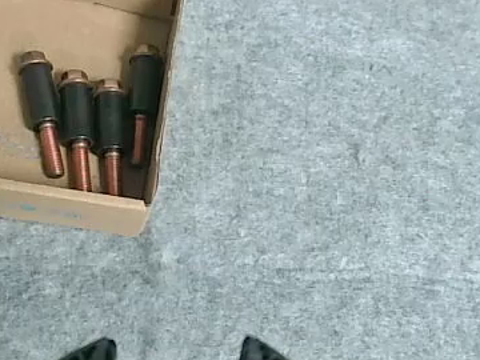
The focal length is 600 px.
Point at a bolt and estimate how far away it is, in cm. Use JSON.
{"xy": [34, 67], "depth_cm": 34.4}
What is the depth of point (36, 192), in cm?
29.2
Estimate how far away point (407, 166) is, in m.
0.37
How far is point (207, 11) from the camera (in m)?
0.39
